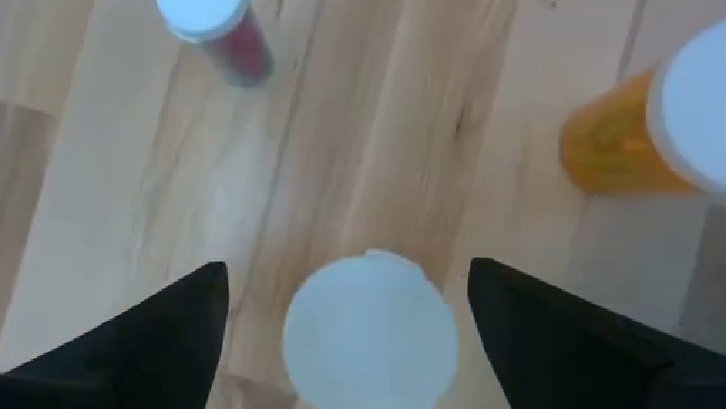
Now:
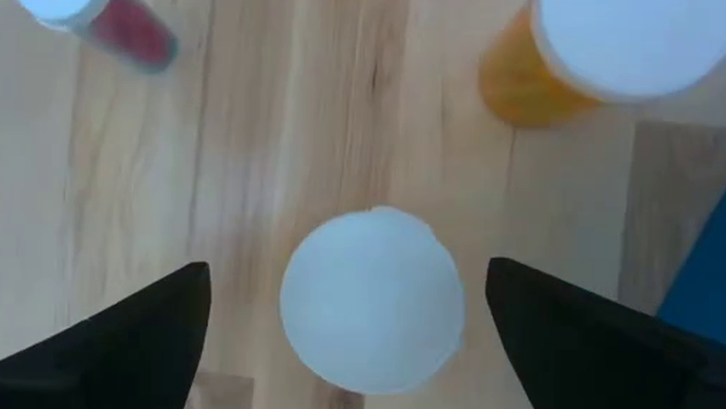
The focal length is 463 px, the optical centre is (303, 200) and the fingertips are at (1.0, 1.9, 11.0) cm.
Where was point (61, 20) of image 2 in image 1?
[195, 34]
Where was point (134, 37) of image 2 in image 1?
[244, 54]
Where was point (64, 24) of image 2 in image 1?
[194, 37]
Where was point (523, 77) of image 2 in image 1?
[603, 148]
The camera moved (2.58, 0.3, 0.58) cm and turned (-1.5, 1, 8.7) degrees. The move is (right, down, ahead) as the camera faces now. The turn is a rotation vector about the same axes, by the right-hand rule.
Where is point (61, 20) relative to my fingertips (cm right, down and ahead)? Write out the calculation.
Same point in image 1: (195, 34)
Lens distortion: small
With the camera's turn undone = (195, 34) rotated by (1.5, -1, -8.7) degrees = (160, 39)
Disparity in x = 160 - 61 = 99 px
Pixels from centre = 160 - 303 = -143 px
Depth = (focal length · move right - pixels from centre · move ahead) / disparity = (463 · 2.58 - (-143) · 0.58) / 99 = (1194.54 - (-82.94)) / 99 = 1277.48 / 99 = 12.9 cm
Right of the camera = (x - centre x) · depth / focal length = (61 - 303) · 12.9 / 463 = -6.7 cm
Down from the camera = (y - centre y) · depth / focal length = (20 - 200) · 12.9 / 463 = -5.0 cm
From the fingertips = (right, down, depth) - fingertips = (-6.7, -5.0, 12.9) - (1.0, 1.9, 11.0) = (-7.7, -6.9, 1.9) cm
Between the fingers? no
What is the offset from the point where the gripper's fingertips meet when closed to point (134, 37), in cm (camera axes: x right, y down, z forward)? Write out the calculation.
Same point in image 1: (244, 54)
Lens distortion: small
With the camera's turn undone = (244, 54) rotated by (1.5, -1, -8.7) degrees = (213, 52)
Disparity in x = 213 - 134 = 79 px
Pixels from centre = 213 - 303 = -90 px
Depth = (focal length · move right - pixels from centre · move ahead) / disparity = (463 · 2.58 - (-90) · 0.58) / 79 = (1194.54 - (-52.2)) / 79 = 1246.74 / 79 = 15.8 cm
Right of the camera = (x - centre x) · depth / focal length = (134 - 303) · 15.8 / 463 = -5.8 cm
Down from the camera = (y - centre y) · depth / focal length = (37 - 200) · 15.8 / 463 = -5.6 cm
From the fingertips = (right, down, depth) - fingertips = (-5.8, -5.6, 15.8) - (1.0, 1.9, 11.0) = (-6.8, -7.5, 4.8) cm
Between the fingers? no
